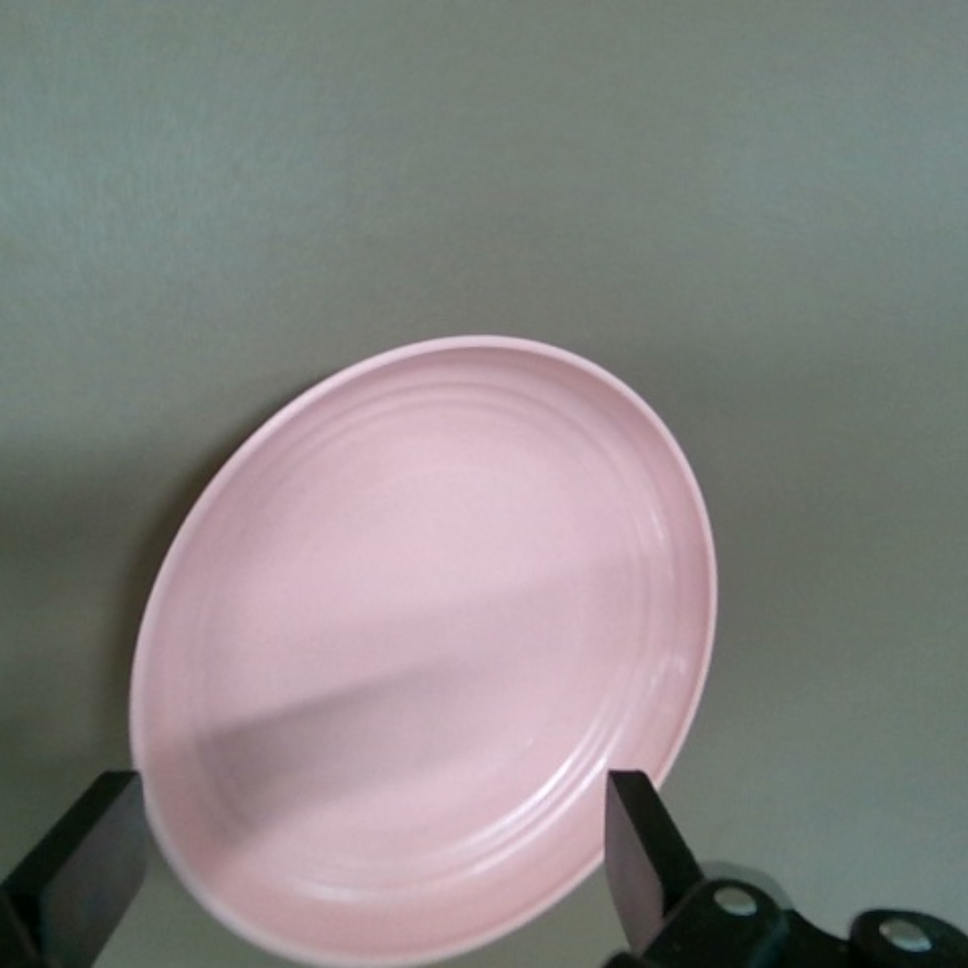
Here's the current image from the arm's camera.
In the gripper's forward direction, the gap from the tips to the pink plate at [430, 610] measures 0.091 metres.
The lateral shift required before the jaws line up with the pink plate at [430, 610] is 0.012 metres to the right.
